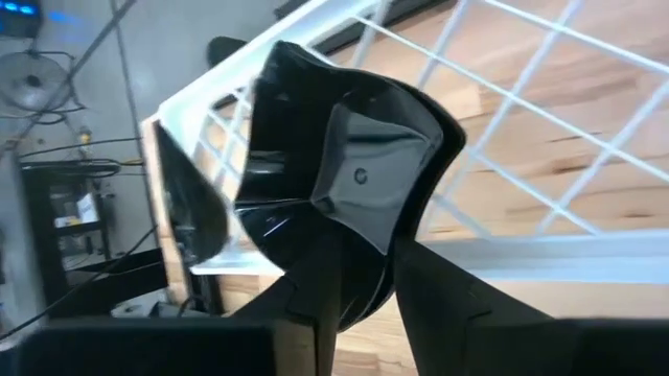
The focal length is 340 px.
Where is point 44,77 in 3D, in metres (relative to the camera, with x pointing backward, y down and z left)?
(-2.820, -0.937, 2.433)

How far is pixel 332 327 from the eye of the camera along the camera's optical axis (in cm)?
8.3

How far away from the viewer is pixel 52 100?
9.408ft

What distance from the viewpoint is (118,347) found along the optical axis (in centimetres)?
3.5

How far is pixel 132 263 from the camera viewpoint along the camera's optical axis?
3.407 ft

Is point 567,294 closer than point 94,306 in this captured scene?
Yes

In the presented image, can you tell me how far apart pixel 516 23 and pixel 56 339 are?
0.307 metres

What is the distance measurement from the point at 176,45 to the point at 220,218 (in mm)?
2087

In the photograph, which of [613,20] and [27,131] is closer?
[613,20]

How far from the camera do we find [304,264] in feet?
0.264

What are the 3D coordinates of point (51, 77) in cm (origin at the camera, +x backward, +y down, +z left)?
(-284.1, -94.4, 239.0)

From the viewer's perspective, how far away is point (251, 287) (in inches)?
20.37

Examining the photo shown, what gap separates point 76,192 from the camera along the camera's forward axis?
2628mm

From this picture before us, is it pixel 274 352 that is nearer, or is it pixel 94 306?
pixel 274 352

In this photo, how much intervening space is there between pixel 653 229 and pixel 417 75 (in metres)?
0.206

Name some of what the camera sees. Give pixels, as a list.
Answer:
- wavy plate [345, 198]

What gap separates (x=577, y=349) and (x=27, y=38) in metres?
4.281

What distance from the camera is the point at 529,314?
0.191 feet
